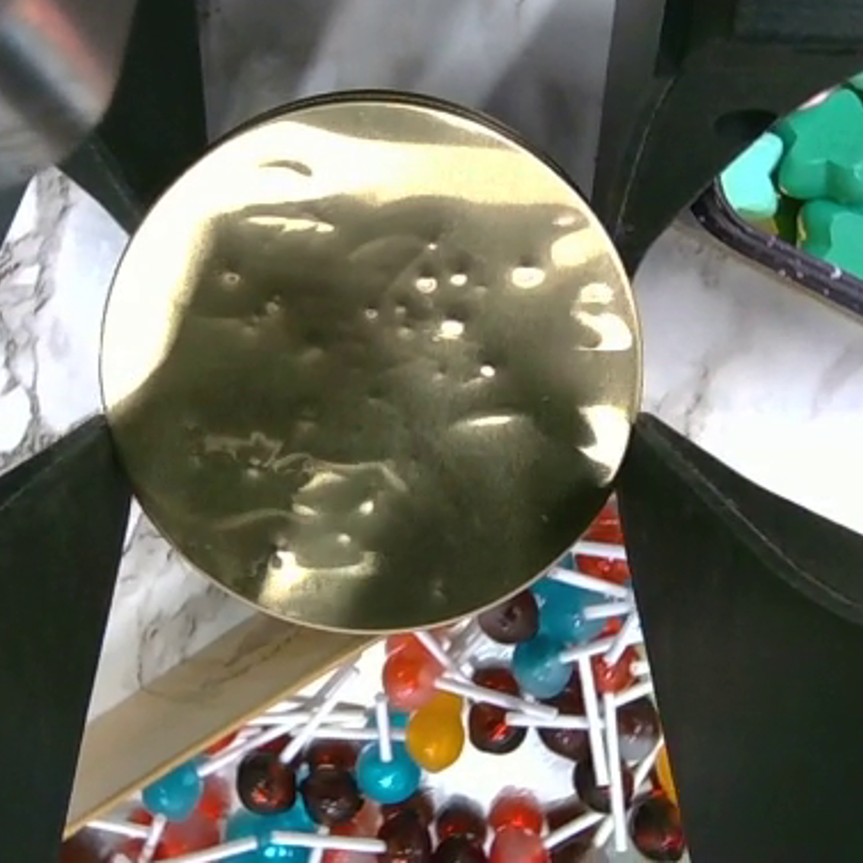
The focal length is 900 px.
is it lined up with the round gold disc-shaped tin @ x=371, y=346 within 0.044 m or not yes
